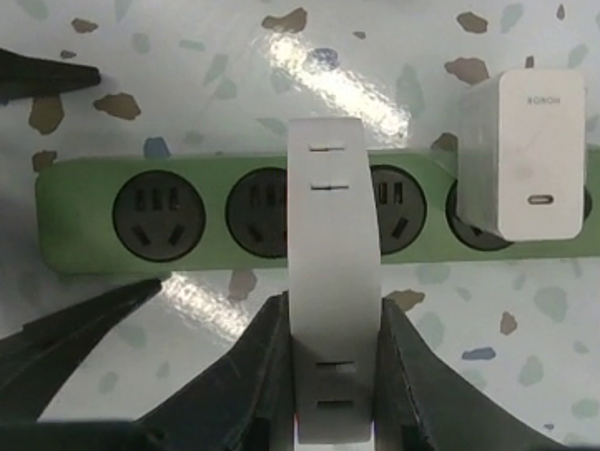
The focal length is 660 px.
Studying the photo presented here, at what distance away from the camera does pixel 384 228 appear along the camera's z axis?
0.868 ft

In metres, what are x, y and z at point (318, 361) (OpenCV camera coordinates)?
(0.004, 0.027, 0.128)

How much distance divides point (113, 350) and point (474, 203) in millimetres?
175

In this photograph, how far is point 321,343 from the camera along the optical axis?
0.127 m

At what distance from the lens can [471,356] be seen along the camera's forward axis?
12.04 inches

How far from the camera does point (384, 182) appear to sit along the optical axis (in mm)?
262

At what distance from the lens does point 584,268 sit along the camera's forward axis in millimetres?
300

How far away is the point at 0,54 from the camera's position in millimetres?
232

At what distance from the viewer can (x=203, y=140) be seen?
28.9 cm

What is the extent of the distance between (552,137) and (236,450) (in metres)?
0.170

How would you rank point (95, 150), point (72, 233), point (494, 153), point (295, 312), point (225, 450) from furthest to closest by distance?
point (95, 150)
point (72, 233)
point (494, 153)
point (295, 312)
point (225, 450)

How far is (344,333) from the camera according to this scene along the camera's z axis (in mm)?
127

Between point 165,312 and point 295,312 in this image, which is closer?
point 295,312

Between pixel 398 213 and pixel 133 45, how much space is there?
13.2 cm

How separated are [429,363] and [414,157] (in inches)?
6.73

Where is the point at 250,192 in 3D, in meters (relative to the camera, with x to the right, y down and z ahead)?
(-0.019, -0.013, 0.262)

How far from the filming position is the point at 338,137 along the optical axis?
146 millimetres

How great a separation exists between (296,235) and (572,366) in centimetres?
23.3

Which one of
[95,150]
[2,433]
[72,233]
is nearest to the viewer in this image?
[2,433]

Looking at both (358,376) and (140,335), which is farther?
(140,335)

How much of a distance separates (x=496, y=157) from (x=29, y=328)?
18.3 centimetres

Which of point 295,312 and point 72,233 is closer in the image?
point 295,312

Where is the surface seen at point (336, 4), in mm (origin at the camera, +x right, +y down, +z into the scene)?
(16, -94, 280)
